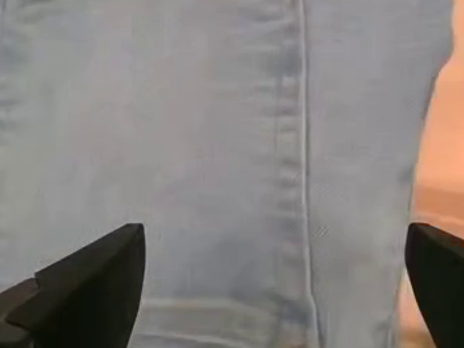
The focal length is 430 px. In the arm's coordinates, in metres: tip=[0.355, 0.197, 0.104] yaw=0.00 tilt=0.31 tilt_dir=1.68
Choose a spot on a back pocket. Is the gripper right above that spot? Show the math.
Back pocket: pixel (146, 101)
Where the gripper would land: (261, 196)
Offset right in the picture ≈ -0.055 m
Offset up in the picture ≈ 0.045 m
Picture right, in the arm's axes = (cos(yaw), sin(yaw)) = (cos(0.00), sin(0.00)) = (1.000, 0.000)
Picture up, in the arm's axes = (-sin(yaw), cos(yaw)) = (0.000, 1.000)
Move = offset right · picture right + offset up · picture up = -0.055 · (1.000, 0.000) + 0.045 · (0.000, 1.000) = (-0.055, 0.045) m
Goal = tip + move = (0.355, 0.197) + (-0.055, 0.045) = (0.300, 0.242) m
Distance to move = √((-0.055)² + 0.045²) = 0.071 m
Lined up (within 0.02 m)? 0.071 ≥ 0.02, so no
